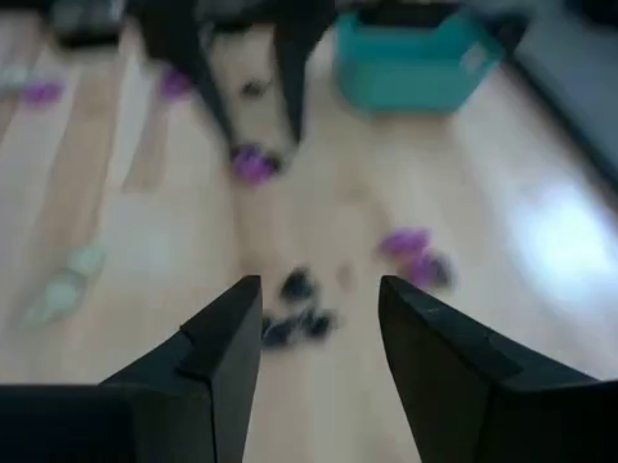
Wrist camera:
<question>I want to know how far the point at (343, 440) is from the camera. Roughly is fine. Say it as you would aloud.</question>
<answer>twenty-three centimetres</answer>
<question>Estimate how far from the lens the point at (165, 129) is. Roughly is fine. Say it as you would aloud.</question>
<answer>thirty-seven centimetres</answer>
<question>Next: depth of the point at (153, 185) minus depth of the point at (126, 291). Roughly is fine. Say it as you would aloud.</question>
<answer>six centimetres</answer>
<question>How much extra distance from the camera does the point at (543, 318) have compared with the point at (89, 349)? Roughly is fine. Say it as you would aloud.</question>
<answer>six centimetres</answer>
